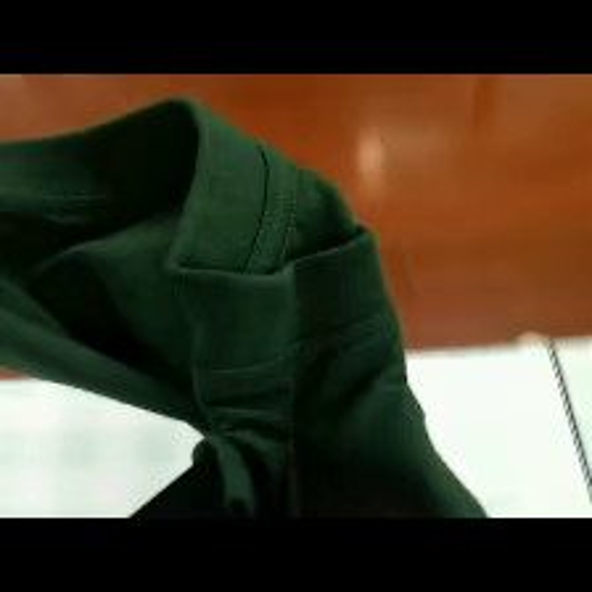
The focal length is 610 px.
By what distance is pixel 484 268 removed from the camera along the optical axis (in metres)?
0.645

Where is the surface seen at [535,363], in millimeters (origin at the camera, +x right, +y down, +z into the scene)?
(270, 34, 590)

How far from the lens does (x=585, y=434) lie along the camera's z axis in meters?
0.550

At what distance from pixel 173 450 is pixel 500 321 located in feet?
1.160

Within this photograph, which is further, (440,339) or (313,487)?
(440,339)

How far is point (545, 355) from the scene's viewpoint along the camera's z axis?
0.594m

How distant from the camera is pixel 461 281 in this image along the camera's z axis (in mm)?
640

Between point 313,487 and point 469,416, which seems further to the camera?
point 469,416

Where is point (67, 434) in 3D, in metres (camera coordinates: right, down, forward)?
(-0.185, 0.103, 0.591)

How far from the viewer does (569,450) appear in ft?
1.780

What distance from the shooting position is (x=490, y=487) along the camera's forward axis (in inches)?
20.97

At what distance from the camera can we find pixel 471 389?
0.581 m

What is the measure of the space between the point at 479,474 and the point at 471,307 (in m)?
0.176

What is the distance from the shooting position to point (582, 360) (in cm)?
58.7

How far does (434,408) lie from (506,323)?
12.3 centimetres

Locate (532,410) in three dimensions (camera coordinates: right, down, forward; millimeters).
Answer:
(256, 76, 565)

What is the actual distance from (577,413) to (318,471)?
491 millimetres

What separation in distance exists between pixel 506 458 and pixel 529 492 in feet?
0.111

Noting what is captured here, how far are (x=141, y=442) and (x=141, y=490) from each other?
0.147ft

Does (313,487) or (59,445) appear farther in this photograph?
(59,445)

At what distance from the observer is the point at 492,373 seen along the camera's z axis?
0.588 meters
